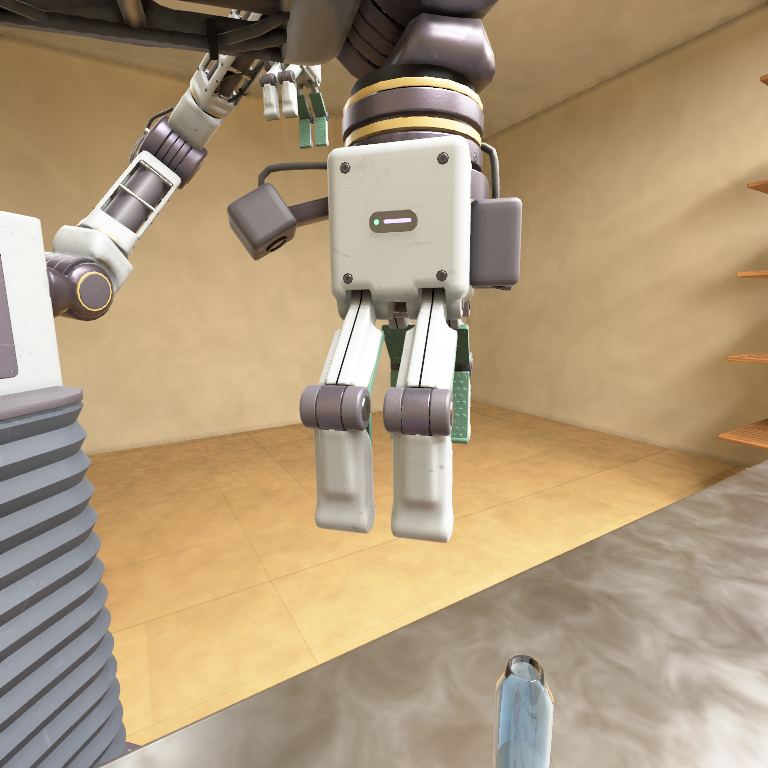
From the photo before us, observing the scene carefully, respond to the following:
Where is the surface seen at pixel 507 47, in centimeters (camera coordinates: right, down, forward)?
(95.9, -261.3, 335.4)

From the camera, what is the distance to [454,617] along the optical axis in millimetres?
429

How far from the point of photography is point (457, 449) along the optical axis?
3.754 meters

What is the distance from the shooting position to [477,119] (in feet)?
0.592

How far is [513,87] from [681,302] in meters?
2.440

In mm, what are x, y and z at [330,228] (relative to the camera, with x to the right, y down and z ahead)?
(-22, -63, 175)

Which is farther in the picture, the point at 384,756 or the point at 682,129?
the point at 682,129

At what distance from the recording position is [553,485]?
2.965 m

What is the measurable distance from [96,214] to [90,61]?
3.879 meters

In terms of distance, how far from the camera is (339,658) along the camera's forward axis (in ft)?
1.249

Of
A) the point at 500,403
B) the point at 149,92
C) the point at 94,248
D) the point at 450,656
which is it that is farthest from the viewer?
the point at 500,403

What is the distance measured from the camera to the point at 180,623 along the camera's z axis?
169.7 cm

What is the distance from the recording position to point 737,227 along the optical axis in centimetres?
314.7

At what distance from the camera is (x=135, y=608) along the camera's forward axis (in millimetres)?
1787

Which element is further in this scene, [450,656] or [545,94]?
[545,94]

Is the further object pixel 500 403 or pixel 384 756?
pixel 500 403

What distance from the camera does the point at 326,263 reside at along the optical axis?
4.614 metres

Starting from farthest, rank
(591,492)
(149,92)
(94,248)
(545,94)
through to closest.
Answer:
(545,94), (149,92), (591,492), (94,248)

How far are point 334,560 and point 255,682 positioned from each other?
722 mm

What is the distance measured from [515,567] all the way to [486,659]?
6.057ft

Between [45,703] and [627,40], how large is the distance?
15.355 feet

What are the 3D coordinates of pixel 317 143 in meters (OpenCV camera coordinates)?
(-0.117, -0.423, 0.759)

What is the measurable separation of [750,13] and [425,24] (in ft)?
14.664
